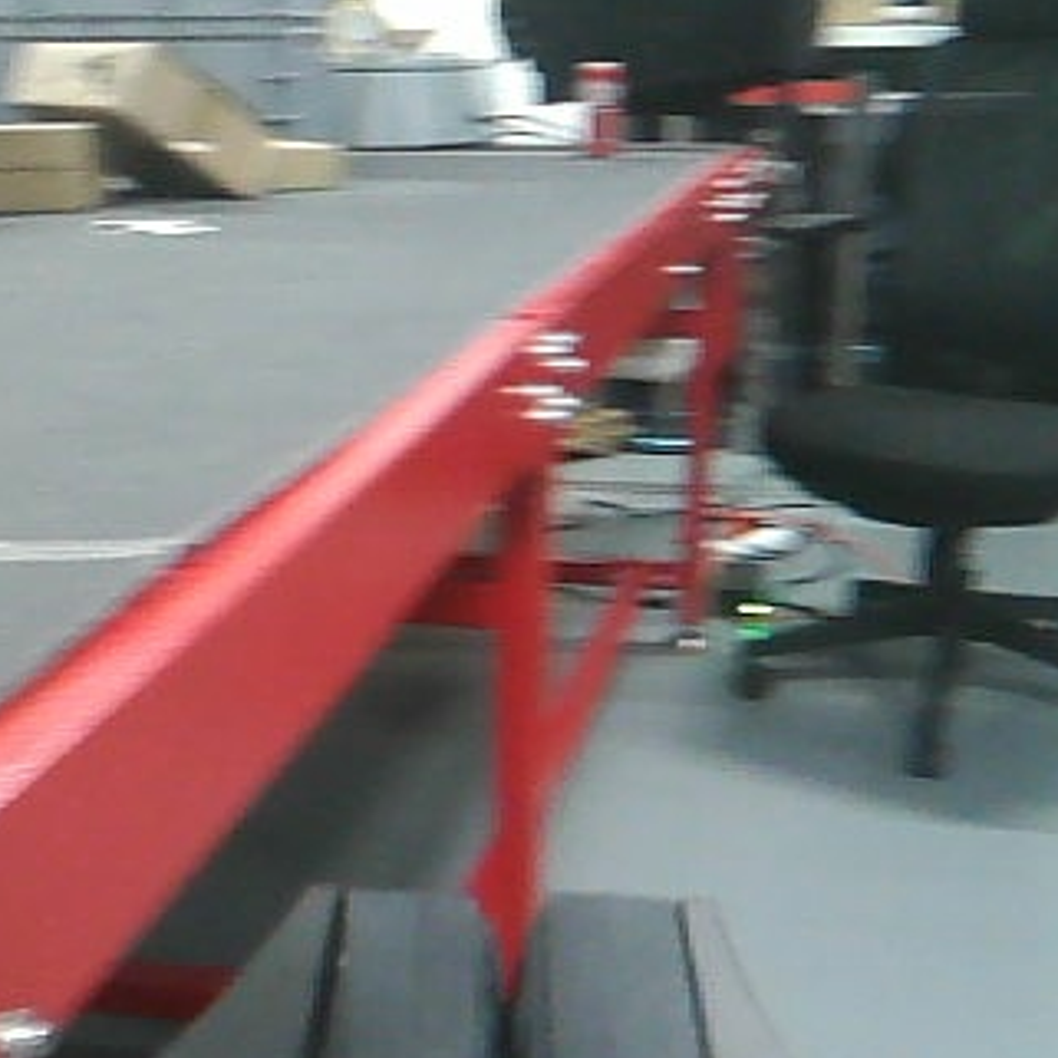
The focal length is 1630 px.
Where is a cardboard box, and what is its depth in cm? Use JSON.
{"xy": [176, 133], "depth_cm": 216.7}
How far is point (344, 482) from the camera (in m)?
0.833
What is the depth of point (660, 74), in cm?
285.5
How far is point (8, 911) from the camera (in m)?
0.483
